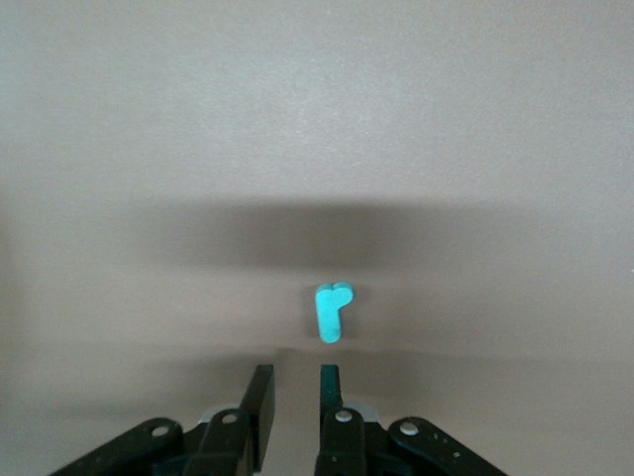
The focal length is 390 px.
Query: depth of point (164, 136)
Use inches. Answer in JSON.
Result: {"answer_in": 6.4}
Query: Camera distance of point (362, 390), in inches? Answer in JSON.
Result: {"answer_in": 7.2}
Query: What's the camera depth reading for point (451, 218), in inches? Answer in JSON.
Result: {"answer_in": 6.6}
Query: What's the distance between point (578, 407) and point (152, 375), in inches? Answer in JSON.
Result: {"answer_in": 8.1}
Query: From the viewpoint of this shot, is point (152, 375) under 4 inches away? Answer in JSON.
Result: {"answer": false}
